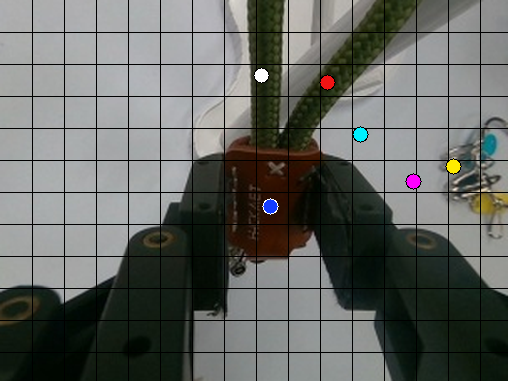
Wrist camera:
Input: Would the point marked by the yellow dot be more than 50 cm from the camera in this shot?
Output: no
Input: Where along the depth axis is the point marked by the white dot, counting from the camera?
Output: 9.0 cm
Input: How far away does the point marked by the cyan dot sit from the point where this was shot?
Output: 30.5 cm
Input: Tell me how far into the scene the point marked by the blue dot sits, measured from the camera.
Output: 10.2 cm
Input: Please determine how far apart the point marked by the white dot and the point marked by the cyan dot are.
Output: 23.3 cm
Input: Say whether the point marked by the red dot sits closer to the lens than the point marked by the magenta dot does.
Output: yes
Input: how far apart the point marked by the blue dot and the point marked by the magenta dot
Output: 25.9 cm
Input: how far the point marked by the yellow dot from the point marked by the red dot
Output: 30.1 cm
